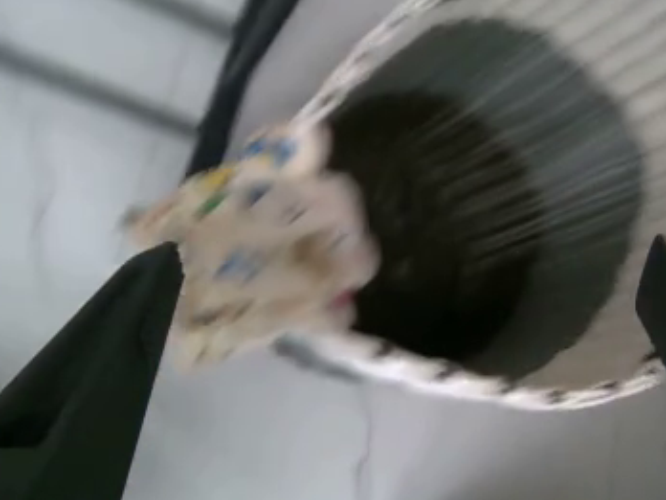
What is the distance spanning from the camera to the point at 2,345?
670 millimetres

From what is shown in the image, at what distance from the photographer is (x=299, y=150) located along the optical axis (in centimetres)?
33.6

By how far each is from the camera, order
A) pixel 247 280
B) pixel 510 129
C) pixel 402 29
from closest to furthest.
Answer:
pixel 247 280, pixel 402 29, pixel 510 129

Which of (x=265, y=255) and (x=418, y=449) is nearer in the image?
(x=265, y=255)

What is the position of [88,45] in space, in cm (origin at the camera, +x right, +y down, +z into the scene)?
(-28.0, -23.7, 74.0)

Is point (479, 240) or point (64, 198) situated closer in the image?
point (64, 198)

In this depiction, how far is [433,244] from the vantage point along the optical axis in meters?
0.846

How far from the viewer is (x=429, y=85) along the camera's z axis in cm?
69.5

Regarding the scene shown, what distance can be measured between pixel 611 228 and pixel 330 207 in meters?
0.441

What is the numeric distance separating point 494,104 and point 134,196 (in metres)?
0.431

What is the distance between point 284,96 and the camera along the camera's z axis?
831mm

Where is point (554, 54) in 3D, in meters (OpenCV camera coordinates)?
(0.225, -0.198, 0.623)

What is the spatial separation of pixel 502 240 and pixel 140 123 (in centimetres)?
47.1

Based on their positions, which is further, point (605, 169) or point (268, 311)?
point (605, 169)

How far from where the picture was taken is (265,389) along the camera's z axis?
0.761m

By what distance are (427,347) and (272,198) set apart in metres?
0.533

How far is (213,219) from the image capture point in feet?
0.992

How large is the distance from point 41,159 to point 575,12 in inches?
22.68

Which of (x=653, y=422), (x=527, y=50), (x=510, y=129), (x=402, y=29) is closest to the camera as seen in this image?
(x=402, y=29)

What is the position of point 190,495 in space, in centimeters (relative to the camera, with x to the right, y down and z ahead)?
(-16.4, 28.4, 72.0)

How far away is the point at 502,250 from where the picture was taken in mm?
799

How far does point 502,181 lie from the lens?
79.0cm

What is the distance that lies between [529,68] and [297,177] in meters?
0.417
